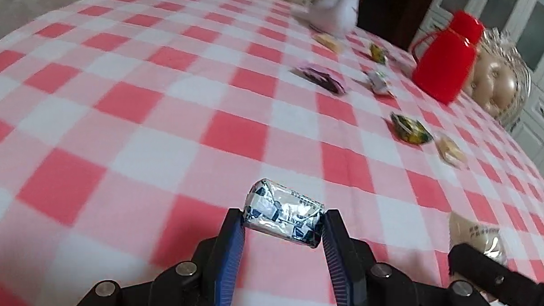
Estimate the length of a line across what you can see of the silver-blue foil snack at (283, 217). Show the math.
Actual span ≈ 2.1 cm
Edges: (277, 236), (293, 190)
Apparent span = √((293 − 277)² + (236 − 190)²) = 49 px
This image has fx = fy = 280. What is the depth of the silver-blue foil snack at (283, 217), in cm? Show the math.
Distance from the camera = focal length × actual span ÷ apparent span = 280 × 2.1 ÷ 49 = 12.0 cm
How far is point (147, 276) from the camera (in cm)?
12.9
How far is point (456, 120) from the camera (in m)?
0.55
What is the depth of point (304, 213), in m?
0.12
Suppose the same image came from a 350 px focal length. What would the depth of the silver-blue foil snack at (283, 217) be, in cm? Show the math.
Distance from the camera = focal length × actual span ÷ apparent span = 350 × 2.1 ÷ 49 = 15.0 cm
